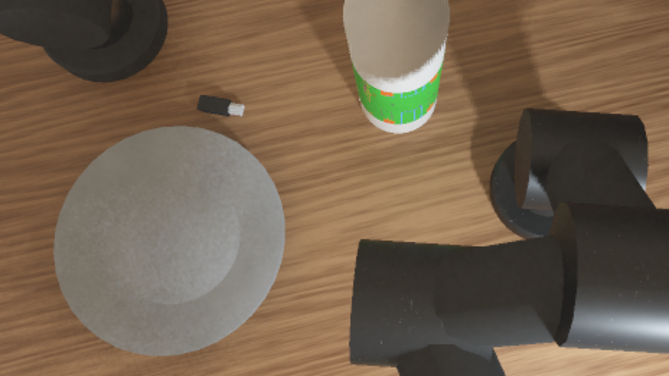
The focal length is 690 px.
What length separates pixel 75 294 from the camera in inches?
30.00

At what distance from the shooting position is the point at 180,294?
0.77 meters

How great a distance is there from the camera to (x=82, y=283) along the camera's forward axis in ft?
2.52

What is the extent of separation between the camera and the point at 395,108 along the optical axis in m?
0.68

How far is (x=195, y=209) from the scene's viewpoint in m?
0.78

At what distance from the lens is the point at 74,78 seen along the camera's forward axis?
822 millimetres

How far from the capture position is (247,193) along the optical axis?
2.523 feet

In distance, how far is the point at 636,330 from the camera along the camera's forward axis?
1.266 ft

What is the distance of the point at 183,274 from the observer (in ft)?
2.52
